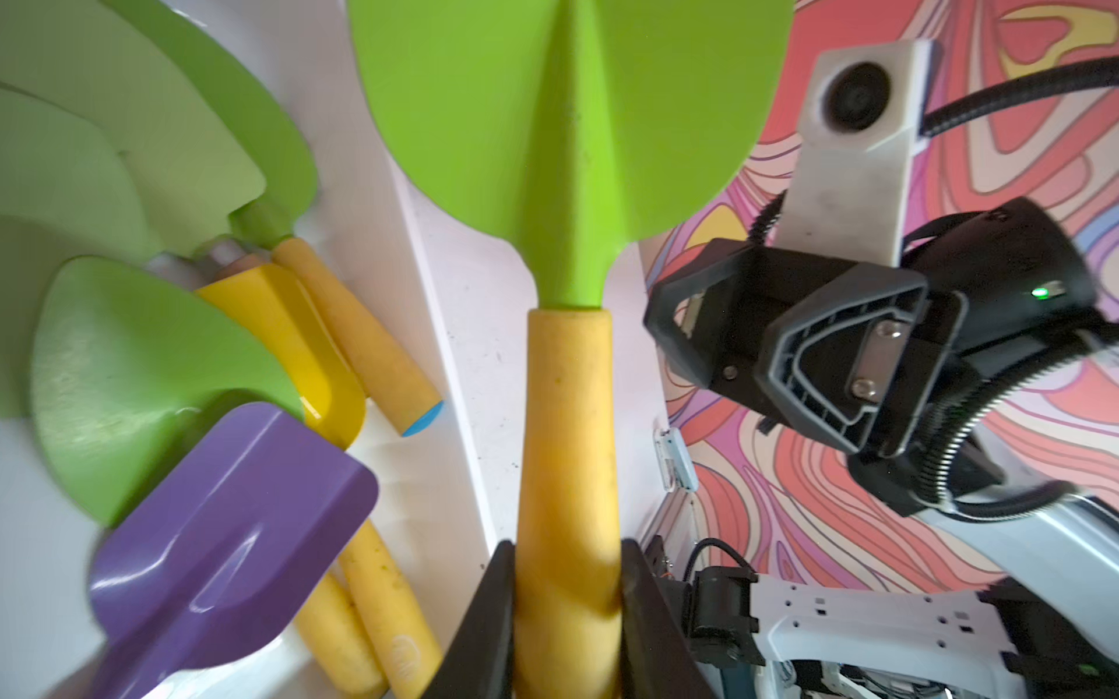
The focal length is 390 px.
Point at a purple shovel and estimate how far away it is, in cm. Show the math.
Location: (215, 559)
Edges: (142, 502), (279, 632)
Apparent size = sqrt((279 - 142)^2 + (632 - 502)^2) = 189 px
Physical size: about 7.0 cm
Distance = focal length * physical size / apparent size = 390 * 7.0 / 189 = 14.4 cm
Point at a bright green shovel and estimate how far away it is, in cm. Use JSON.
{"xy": [569, 120], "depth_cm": 7.1}
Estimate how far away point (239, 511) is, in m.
0.162
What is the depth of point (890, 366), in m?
0.151
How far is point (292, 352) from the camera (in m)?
0.175
